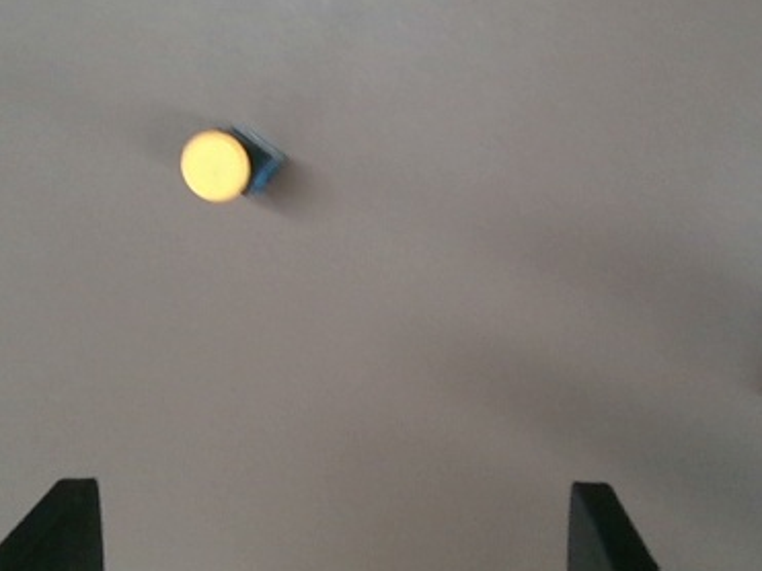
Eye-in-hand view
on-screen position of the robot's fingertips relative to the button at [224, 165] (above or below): below
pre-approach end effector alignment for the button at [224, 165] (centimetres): left 7.8 and up 7.2
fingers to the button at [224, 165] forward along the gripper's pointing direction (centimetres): 28.2
